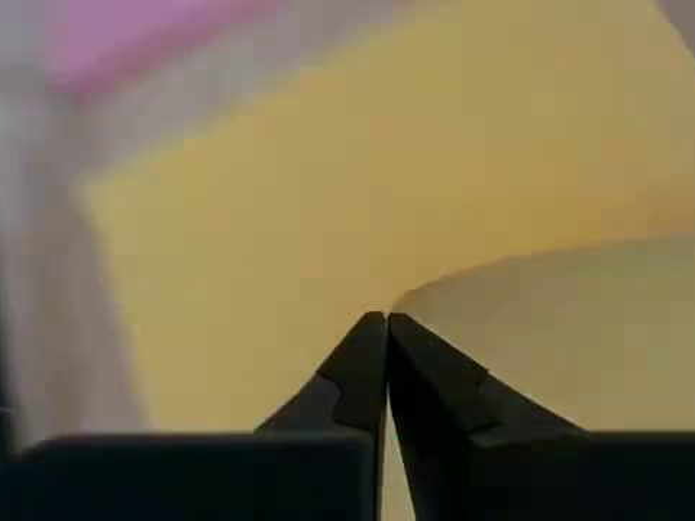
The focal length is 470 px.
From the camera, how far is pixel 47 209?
286mm

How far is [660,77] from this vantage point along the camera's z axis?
0.655 ft

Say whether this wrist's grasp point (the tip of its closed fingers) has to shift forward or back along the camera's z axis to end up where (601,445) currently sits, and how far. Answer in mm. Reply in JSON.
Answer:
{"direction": "back", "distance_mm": 73}

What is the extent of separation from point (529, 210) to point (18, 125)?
31.8 cm

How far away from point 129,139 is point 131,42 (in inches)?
2.49

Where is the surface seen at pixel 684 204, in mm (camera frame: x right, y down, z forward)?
(136, -23, 190)

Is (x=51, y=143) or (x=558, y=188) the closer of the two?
(x=558, y=188)

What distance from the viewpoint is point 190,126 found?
0.875 ft

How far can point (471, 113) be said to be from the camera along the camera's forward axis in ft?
0.726

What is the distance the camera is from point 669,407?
0.595 ft

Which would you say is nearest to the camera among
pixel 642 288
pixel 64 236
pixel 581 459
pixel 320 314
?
pixel 581 459

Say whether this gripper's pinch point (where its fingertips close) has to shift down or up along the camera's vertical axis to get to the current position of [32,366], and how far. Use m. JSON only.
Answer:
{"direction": "down", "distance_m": 0.043}

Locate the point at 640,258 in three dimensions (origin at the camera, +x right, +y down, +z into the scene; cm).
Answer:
(12.0, -0.1, 19.2)

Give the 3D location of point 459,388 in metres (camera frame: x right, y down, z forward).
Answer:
(0.017, 0.019, 0.070)

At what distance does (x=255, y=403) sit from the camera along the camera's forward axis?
0.231 meters

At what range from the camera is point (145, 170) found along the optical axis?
27.0 cm

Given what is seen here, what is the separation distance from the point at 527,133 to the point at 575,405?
0.392ft

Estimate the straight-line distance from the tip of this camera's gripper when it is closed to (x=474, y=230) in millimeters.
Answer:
119

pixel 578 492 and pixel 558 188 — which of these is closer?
pixel 578 492

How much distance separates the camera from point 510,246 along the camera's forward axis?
0.684ft

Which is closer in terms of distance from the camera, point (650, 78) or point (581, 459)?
point (581, 459)

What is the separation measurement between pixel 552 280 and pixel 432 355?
0.461 feet

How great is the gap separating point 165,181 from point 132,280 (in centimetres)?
5.8

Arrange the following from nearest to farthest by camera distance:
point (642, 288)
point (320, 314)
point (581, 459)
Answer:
1. point (581, 459)
2. point (642, 288)
3. point (320, 314)

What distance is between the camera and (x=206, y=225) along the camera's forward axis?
252mm

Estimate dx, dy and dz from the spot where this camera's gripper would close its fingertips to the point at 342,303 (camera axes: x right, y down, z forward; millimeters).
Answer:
(-12, 2, 117)

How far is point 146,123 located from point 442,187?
0.584 ft
